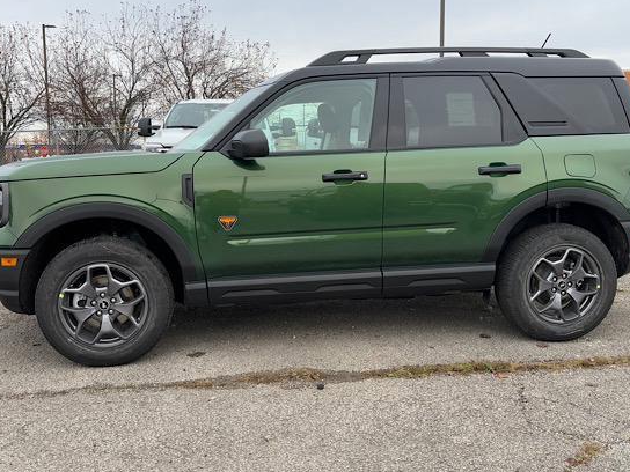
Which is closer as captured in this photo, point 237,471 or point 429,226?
point 237,471

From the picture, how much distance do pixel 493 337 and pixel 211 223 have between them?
2078 mm

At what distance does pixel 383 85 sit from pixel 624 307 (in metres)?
2.73

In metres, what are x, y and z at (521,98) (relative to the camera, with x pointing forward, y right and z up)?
(4.01, 1.37, 0.91)

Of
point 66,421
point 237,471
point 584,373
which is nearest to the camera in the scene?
point 237,471

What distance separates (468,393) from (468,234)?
1091 millimetres

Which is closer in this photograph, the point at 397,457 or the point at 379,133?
the point at 397,457

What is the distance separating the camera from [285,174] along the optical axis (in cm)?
367

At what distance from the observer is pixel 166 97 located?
89.2ft

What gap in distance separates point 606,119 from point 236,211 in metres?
2.55

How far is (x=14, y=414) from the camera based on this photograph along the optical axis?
3.05 m

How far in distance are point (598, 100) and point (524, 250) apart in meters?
1.15

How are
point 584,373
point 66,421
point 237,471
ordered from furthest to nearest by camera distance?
point 584,373, point 66,421, point 237,471

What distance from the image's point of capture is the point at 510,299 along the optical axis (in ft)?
13.1

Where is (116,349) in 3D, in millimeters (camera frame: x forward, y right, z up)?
(3619, -1202, -690)

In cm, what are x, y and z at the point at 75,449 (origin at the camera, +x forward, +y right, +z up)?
(271, -109, -97)

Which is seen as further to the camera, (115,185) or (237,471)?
(115,185)

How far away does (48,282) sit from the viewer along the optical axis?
139 inches

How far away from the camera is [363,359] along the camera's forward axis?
3744 mm

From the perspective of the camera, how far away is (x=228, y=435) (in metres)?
2.82

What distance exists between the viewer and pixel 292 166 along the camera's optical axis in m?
3.69

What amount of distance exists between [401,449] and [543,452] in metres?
0.62

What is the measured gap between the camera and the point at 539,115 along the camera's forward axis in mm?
4013
